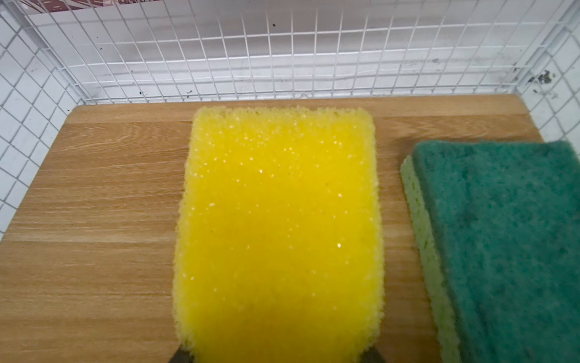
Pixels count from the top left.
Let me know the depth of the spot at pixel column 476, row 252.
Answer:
The distance from the camera to the spot at pixel column 476, row 252 comes out to 11.0 cm.
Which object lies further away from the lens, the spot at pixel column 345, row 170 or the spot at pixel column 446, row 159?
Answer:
Between the spot at pixel column 446, row 159 and the spot at pixel column 345, row 170, the one that lies farther from the camera is the spot at pixel column 446, row 159.
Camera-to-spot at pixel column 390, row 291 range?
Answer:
The z-distance from the camera to the spot at pixel column 390, row 291 is 12.2 cm.
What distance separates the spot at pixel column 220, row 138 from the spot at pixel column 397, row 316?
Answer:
The vector from the spot at pixel column 220, row 138 to the spot at pixel column 397, row 316 has a length of 9.7 cm.
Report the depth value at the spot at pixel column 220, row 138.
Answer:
The spot at pixel column 220, row 138 lies at roughly 10.0 cm from the camera.
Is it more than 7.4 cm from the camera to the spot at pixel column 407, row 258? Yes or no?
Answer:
Yes
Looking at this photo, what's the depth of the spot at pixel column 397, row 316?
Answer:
In camera coordinates, the spot at pixel column 397, row 316 has a depth of 11.7 cm.
